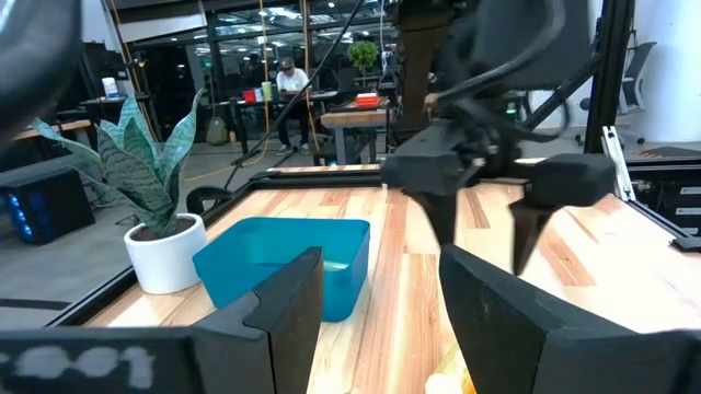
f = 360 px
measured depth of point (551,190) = 23.7 centimeters.
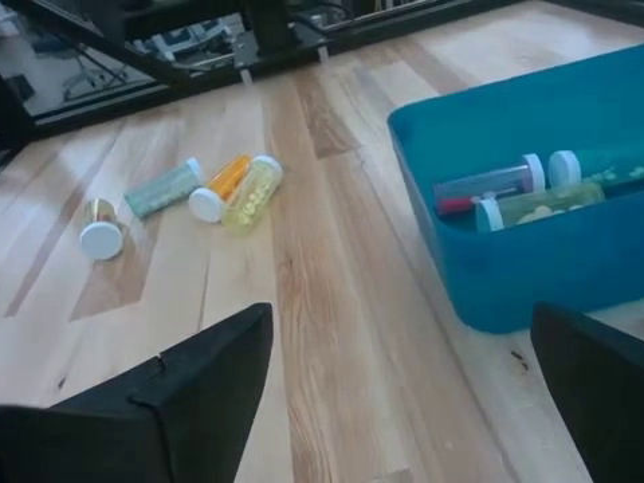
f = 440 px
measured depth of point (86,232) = 31.6 centimeters.
